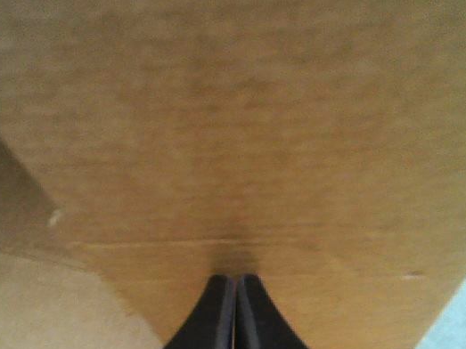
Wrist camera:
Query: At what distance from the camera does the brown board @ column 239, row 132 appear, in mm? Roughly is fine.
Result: ~84 millimeters.
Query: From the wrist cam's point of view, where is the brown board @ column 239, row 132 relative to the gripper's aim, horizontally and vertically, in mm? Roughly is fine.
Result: 1 millimeter to the right, 54 millimeters up.
